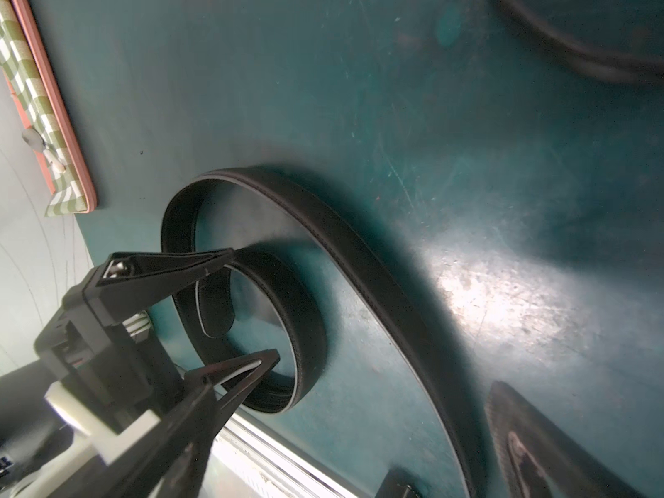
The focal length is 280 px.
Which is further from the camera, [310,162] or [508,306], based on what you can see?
[310,162]

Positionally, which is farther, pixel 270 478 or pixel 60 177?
pixel 60 177

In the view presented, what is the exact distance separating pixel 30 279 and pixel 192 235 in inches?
21.34

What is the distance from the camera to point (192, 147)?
27.2cm

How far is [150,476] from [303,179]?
6.50 inches

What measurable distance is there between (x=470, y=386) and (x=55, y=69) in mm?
655

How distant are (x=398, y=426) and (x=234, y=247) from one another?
0.20 m

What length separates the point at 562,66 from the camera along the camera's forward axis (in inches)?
4.12

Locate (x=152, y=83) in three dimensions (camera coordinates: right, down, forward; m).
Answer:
(-0.181, -0.156, 0.286)

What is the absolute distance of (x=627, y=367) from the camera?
117 mm

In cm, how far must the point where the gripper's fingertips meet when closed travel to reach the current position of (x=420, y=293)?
9.3

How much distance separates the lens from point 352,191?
7.05 inches

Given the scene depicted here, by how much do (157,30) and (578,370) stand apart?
387 mm

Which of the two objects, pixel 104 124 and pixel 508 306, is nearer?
pixel 508 306

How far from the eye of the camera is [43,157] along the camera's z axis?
54.2 cm

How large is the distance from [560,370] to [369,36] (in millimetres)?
186

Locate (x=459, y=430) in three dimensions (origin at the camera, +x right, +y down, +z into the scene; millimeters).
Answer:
(71, 94, 153)

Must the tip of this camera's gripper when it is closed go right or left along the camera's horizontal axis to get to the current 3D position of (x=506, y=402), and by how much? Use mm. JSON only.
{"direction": "right", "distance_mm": 47}

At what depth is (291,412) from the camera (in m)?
0.30

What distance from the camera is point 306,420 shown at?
28.5cm

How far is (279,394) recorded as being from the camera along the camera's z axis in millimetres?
274

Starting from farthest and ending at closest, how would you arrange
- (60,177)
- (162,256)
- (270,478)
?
(60,177)
(270,478)
(162,256)

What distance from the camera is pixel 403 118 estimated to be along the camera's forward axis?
14.8cm

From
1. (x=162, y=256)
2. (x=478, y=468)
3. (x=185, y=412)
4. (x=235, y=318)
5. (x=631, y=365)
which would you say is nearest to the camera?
(x=185, y=412)

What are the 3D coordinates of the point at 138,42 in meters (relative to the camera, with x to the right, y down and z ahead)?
(-0.190, -0.190, 0.281)

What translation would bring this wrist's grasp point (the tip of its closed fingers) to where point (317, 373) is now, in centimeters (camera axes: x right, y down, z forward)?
(-1.6, 4.9, 14.3)

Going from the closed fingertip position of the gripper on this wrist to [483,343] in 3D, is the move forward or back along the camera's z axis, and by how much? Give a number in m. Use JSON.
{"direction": "forward", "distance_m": 0.057}
